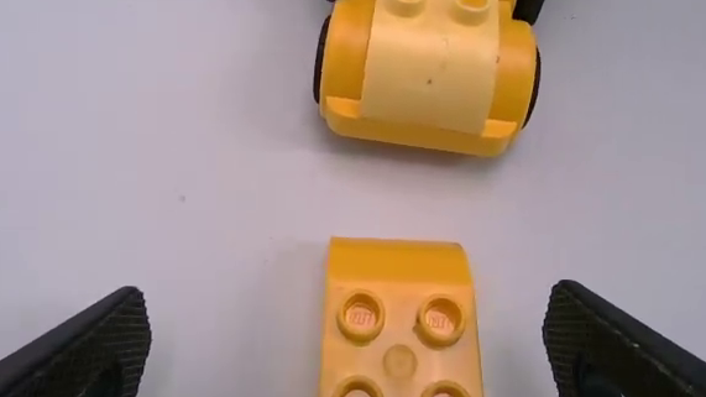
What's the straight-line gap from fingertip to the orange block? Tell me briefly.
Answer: Around 0.014 m, I'd say.
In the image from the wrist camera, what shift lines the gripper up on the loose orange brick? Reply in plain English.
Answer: 0.011 m right and 0.004 m down in the end effector's frame.
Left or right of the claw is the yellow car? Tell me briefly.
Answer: Confirmed: right.
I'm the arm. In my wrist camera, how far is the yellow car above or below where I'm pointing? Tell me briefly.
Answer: 0.034 m up relative to the gripper axis.
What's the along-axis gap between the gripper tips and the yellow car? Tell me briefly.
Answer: 0.046 m more.
